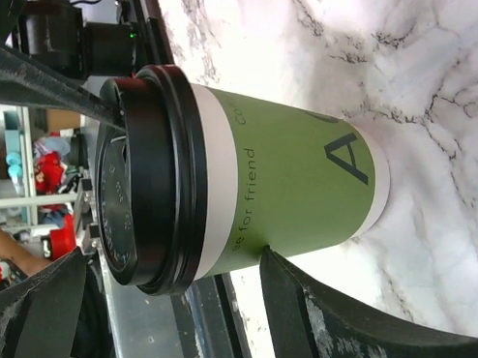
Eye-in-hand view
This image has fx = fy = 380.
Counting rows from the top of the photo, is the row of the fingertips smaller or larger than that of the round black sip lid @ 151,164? larger
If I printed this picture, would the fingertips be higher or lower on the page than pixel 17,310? higher
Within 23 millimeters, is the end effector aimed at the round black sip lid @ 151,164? no
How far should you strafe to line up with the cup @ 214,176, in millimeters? 14 millimeters to the right
